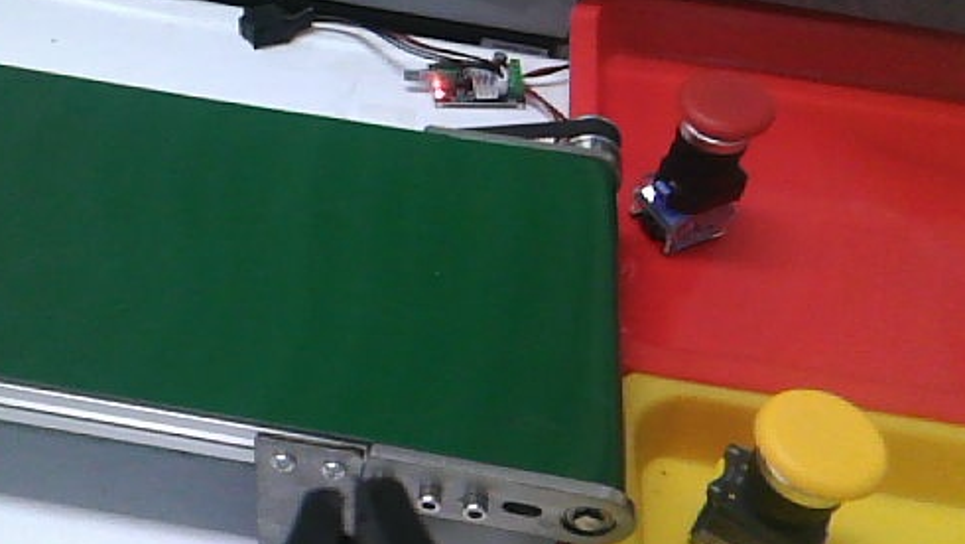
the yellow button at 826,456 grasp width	3.6 cm
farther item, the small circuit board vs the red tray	the small circuit board
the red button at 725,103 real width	3.6 cm
